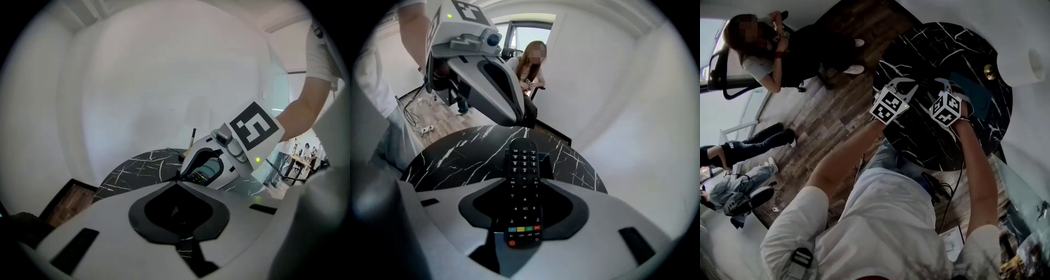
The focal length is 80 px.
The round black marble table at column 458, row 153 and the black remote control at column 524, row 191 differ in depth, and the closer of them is the black remote control.
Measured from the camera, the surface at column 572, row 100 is 130.3 cm away.
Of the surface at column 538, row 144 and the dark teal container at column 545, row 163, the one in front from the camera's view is the dark teal container at column 545, row 163.
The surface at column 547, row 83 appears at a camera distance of 133.5 cm.
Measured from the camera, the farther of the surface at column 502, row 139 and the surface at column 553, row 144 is the surface at column 553, row 144.
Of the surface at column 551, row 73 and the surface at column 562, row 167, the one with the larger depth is the surface at column 551, row 73.
